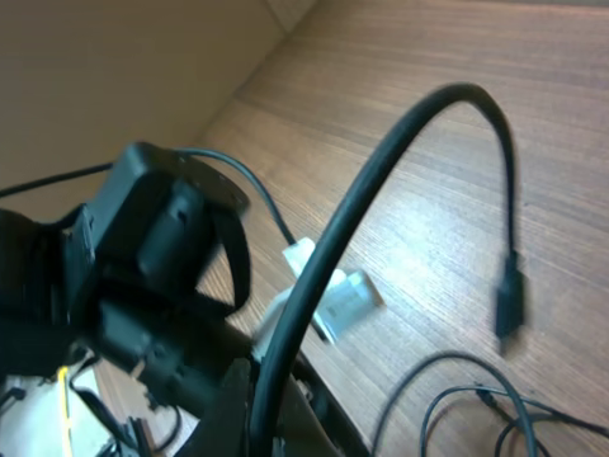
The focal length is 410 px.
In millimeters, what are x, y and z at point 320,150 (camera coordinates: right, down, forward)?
(21, -113, 603)

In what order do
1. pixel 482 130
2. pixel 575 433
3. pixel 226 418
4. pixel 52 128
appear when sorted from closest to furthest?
pixel 226 418, pixel 575 433, pixel 482 130, pixel 52 128

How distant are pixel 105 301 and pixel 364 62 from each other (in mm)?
567

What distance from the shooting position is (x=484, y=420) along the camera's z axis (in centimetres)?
34.7

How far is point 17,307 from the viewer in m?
0.16

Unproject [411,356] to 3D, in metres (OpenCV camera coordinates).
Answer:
(0.100, 0.120, 0.400)

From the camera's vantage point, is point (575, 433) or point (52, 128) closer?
point (575, 433)

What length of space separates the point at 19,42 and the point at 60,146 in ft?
0.55

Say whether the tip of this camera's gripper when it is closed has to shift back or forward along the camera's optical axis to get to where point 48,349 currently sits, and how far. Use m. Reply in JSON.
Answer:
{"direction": "forward", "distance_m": 0.083}

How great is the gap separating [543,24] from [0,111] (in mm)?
756

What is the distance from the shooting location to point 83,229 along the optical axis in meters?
0.20

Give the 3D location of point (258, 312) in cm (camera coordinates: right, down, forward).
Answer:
(-6.0, 10.7, 51.9)

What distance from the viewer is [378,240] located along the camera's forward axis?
48.0 centimetres

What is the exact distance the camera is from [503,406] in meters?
0.34

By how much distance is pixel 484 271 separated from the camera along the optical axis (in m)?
0.41

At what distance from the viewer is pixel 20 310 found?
6.38 inches

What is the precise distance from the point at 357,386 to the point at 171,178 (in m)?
0.31

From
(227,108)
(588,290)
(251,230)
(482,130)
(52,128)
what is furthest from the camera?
(227,108)

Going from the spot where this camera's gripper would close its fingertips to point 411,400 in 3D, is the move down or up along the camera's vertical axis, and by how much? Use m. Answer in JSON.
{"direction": "down", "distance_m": 0.120}

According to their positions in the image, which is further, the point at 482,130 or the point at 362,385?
the point at 482,130

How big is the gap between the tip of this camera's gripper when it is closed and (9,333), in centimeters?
13.6

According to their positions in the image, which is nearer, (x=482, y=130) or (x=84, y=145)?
(x=482, y=130)

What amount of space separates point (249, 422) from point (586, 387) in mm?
348

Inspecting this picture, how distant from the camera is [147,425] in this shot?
0.52 meters

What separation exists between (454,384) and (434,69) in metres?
0.40

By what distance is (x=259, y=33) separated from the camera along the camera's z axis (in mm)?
778

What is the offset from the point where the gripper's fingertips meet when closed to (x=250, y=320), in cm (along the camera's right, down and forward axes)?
(-5.9, 8.2, 42.4)
